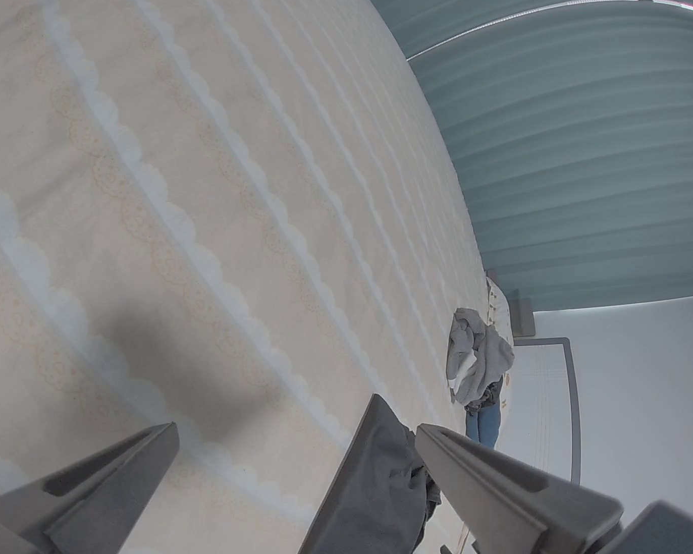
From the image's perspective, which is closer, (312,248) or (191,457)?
(191,457)

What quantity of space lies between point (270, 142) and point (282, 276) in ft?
0.377

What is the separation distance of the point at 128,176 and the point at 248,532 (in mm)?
242

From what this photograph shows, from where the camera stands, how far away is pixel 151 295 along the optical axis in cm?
11.1

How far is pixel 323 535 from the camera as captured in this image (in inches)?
6.40

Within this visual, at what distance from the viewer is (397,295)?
35.3 cm

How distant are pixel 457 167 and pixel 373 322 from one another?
145.6 cm

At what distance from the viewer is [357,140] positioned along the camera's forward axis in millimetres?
333

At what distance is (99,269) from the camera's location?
9.0 cm

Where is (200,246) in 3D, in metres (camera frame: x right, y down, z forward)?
(-0.085, -0.020, 0.140)

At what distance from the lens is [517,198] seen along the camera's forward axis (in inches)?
54.18

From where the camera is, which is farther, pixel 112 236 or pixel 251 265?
pixel 251 265

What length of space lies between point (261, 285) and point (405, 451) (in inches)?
10.18

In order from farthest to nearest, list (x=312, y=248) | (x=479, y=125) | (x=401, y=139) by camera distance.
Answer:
(x=479, y=125), (x=401, y=139), (x=312, y=248)

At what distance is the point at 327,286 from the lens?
0.768ft

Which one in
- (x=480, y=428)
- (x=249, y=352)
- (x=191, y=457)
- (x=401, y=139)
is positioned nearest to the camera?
(x=191, y=457)

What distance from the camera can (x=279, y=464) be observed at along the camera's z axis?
6.23 inches

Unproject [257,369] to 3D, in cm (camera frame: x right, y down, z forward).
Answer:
(-5.8, 6.1, 15.9)

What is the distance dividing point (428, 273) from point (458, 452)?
1.415ft

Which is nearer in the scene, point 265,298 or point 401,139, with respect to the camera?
point 265,298

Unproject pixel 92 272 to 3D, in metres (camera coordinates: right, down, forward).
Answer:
(-0.117, -0.005, 0.087)

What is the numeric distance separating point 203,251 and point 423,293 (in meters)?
0.372

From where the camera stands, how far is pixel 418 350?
0.393m
